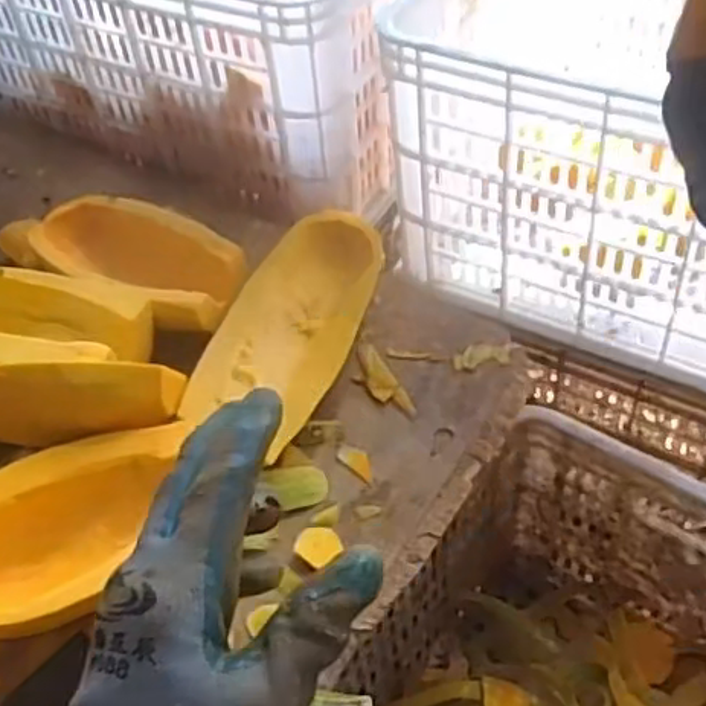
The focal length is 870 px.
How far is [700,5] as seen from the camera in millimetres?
410

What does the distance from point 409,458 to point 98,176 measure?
1.661 ft

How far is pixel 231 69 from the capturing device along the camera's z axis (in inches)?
33.00

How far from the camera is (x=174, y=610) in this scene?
28.6 cm

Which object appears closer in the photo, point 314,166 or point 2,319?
point 2,319

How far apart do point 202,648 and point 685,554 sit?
1.994ft

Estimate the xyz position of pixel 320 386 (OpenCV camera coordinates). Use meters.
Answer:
(-0.026, 0.028, 0.704)

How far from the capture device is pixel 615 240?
29.19 inches

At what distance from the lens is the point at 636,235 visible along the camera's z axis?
73.1cm

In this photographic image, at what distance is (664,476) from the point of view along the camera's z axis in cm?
73.8

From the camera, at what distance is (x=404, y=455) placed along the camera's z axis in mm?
710

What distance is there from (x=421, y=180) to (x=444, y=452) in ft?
0.855

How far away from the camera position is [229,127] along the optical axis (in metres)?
0.891

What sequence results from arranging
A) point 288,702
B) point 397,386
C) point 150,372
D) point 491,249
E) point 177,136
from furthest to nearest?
1. point 177,136
2. point 491,249
3. point 397,386
4. point 150,372
5. point 288,702

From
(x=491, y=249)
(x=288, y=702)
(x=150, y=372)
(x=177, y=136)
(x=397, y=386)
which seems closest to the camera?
(x=288, y=702)

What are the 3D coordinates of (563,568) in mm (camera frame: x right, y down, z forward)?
(225, 230, 918)

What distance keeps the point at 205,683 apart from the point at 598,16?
90.1 cm

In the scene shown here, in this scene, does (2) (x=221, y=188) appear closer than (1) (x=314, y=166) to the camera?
No

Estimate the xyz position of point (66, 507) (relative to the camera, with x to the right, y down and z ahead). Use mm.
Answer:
(-211, 114, 640)

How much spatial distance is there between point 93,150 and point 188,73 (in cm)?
18.7

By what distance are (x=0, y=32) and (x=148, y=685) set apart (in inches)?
33.78

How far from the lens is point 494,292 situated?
0.862m

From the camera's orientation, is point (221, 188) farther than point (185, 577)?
Yes
